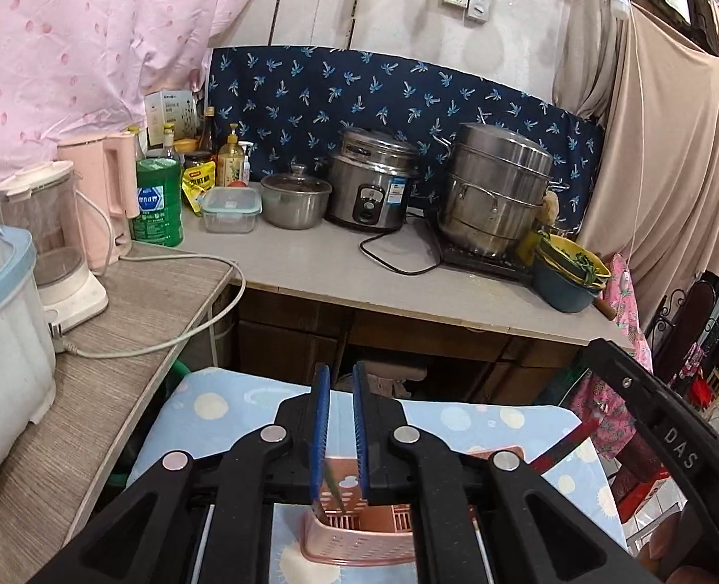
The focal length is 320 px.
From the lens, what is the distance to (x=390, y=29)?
0.848 metres

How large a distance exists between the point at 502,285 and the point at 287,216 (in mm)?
582

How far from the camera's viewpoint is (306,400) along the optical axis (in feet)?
0.319

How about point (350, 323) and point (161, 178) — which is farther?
point (350, 323)

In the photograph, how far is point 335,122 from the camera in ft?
3.138

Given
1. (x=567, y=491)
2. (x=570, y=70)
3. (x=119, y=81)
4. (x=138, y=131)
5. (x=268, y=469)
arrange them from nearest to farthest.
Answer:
1. (x=268, y=469)
2. (x=567, y=491)
3. (x=119, y=81)
4. (x=138, y=131)
5. (x=570, y=70)

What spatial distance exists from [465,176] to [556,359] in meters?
0.597

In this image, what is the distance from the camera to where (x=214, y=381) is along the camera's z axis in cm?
41.7

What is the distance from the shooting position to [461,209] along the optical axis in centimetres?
76.4

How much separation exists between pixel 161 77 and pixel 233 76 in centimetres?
27.9

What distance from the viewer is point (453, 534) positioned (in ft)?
0.149

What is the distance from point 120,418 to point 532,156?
0.904 m

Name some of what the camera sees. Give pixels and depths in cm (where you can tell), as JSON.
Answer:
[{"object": "green chopstick", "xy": [330, 486]}, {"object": "pink holder", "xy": [358, 537], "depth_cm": 17.9}]

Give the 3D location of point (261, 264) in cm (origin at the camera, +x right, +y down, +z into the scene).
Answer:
(-19.8, -5.5, 63.2)

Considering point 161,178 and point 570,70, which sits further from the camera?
point 570,70

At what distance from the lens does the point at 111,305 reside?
1.285ft

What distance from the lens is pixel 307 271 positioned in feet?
2.137

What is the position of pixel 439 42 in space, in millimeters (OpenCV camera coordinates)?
(300, -880, 864)
